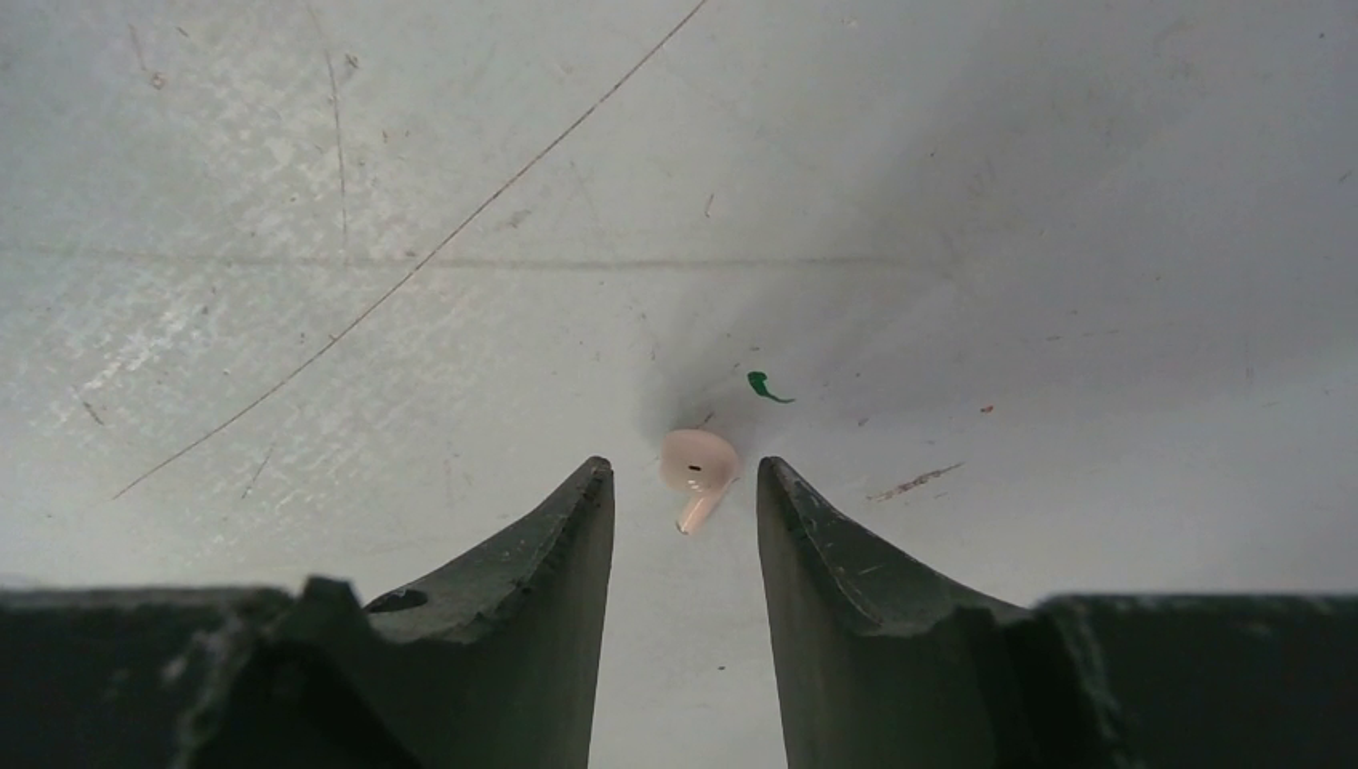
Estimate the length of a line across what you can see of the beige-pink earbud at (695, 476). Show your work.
Physical span ≈ 1.8 cm
Endpoints: (669, 486), (739, 462)
Apparent span = √((739 - 669)² + (486 - 462)²) = 74 px
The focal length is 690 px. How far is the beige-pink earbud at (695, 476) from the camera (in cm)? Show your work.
Depth = focal length · physical span / apparent span = 690 · 1.8 / 74 = 16.8 cm
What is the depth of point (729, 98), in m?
0.125
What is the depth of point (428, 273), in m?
0.144
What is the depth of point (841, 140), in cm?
12.9
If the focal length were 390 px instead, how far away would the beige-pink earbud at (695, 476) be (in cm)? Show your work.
Depth = focal length · physical span / apparent span = 390 · 1.8 / 74 = 9.5 cm
